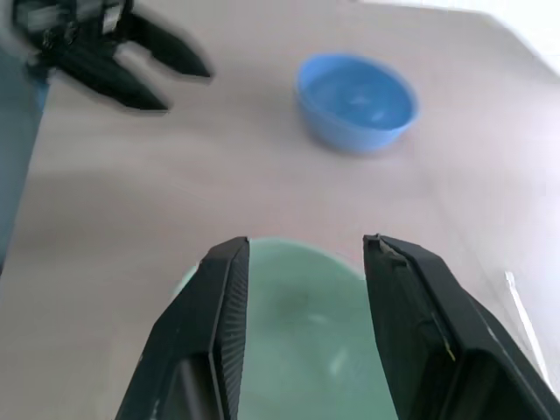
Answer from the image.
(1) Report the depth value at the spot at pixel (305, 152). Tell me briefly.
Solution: 360 millimeters, roughly.
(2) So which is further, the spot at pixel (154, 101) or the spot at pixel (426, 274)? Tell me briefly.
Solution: It would be the spot at pixel (154, 101).
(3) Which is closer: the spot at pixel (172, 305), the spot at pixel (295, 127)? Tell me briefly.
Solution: The spot at pixel (172, 305) is in front.
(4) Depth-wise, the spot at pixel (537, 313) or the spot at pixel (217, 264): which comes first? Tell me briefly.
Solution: Looks like the spot at pixel (217, 264).
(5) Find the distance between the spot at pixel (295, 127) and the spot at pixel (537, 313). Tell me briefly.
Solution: They're about 288 millimeters apart.
